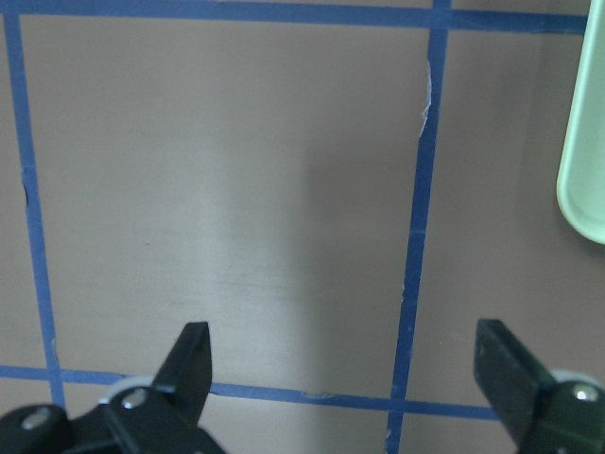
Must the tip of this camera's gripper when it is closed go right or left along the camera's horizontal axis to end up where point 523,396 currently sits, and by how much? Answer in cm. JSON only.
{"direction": "right", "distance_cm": 4.2}

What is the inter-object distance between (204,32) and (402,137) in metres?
0.126

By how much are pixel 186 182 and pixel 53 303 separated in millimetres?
127

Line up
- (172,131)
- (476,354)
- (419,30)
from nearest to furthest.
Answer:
1. (476,354)
2. (419,30)
3. (172,131)

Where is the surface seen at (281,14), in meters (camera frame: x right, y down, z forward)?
(-0.016, -0.115, 0.241)

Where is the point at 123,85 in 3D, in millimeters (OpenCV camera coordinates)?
(-109, -82, 257)

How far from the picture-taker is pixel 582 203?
0.817 feet

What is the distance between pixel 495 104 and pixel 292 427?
0.242 meters

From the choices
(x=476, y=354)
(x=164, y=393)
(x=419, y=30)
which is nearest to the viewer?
(x=164, y=393)

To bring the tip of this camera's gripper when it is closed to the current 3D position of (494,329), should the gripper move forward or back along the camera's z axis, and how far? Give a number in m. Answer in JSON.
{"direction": "back", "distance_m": 0.025}

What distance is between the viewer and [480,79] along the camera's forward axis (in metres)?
0.241

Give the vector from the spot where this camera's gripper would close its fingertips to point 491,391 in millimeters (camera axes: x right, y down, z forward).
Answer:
(42, 11, -28)

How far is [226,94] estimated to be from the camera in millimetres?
254

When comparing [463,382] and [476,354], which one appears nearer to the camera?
[476,354]

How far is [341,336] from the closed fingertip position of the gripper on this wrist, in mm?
130

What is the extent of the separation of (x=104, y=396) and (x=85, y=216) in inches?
5.13

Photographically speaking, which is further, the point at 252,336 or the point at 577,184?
the point at 252,336

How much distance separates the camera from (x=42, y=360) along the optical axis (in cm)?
30.7

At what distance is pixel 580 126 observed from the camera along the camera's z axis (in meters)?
0.238

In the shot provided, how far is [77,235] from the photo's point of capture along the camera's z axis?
28.2cm

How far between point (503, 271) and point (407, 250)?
0.192 ft

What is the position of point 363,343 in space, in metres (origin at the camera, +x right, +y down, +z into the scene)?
(0.034, 0.076, 0.285)

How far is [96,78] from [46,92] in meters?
0.033

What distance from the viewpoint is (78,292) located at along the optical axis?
29.2cm

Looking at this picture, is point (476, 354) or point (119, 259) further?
point (119, 259)

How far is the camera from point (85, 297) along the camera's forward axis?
292mm

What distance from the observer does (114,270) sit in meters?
0.286
